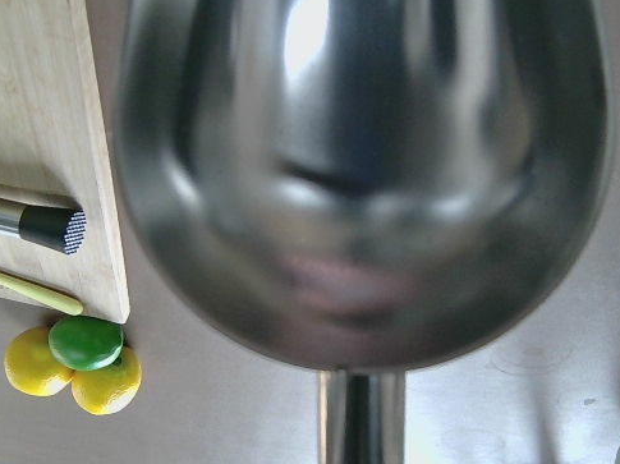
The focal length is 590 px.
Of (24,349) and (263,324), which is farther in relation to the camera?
(24,349)

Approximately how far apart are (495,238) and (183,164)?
71 mm

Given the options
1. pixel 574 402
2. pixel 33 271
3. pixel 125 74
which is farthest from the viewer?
pixel 574 402

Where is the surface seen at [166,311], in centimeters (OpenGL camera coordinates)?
(-13.0, -7.2, -53.4)

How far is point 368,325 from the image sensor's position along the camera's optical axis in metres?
0.12

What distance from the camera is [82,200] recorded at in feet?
1.32

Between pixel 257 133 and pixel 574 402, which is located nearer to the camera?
pixel 257 133

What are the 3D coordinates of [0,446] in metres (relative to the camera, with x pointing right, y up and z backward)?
(-0.519, -0.360, -0.980)

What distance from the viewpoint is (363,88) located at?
0.13 meters

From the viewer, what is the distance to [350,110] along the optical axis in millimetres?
126

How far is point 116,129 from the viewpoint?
0.15 m

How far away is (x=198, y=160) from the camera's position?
13.1 cm

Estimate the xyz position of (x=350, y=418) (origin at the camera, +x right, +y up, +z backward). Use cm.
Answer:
(0.8, -3.5, -11.2)

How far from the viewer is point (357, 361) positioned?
123mm

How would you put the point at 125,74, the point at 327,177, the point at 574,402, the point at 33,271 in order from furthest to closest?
the point at 574,402
the point at 33,271
the point at 125,74
the point at 327,177

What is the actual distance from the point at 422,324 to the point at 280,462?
29.01 inches

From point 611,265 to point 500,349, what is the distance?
0.434ft

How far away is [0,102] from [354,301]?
0.997 feet

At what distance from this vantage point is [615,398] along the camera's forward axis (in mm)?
525

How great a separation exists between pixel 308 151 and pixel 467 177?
0.113ft

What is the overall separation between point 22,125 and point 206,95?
0.896 ft

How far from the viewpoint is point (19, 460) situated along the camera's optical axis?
3.366 ft

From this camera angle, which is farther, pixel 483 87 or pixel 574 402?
pixel 574 402
